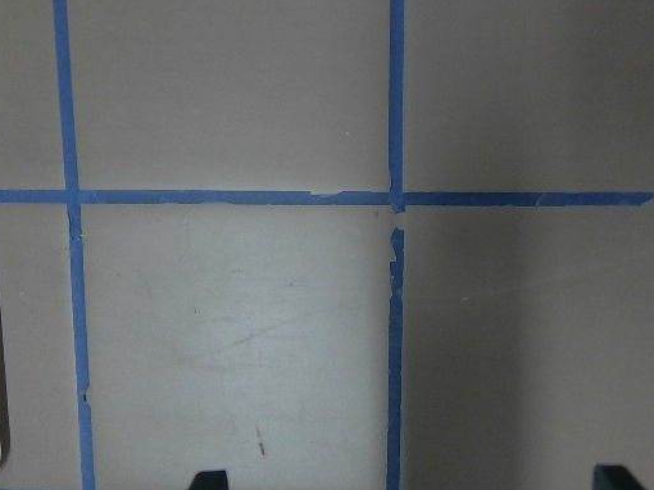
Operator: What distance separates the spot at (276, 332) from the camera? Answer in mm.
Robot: 453 mm
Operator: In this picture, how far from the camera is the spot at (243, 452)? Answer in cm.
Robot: 46.6 cm
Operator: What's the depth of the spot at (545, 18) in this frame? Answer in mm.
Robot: 411 mm
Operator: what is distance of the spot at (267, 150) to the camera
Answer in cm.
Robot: 43.8 cm
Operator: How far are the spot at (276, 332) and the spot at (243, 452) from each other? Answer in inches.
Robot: 4.0 in
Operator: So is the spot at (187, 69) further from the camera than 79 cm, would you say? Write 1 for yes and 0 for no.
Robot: 0
